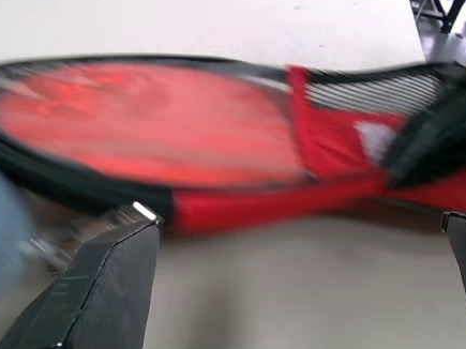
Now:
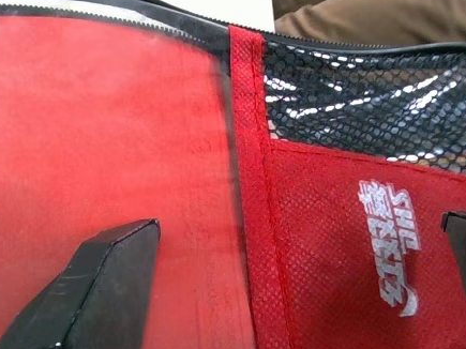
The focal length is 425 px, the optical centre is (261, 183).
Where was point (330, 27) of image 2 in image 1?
hidden
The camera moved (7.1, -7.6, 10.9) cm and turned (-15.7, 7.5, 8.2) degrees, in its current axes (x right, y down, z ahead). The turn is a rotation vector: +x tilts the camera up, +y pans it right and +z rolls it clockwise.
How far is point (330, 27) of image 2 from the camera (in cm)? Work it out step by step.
Match in image 1: hidden, so can't triangulate
Depth by eye ≈ 63.3 cm
